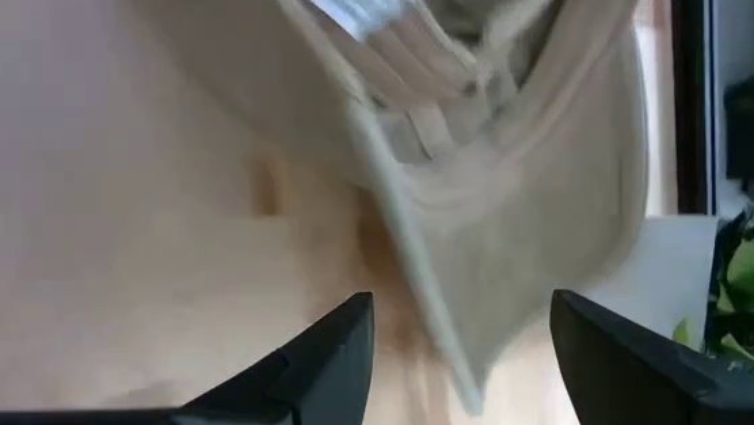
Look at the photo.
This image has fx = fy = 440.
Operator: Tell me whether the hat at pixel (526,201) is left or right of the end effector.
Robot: right
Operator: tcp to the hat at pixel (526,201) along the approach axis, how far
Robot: 11.9 centimeters
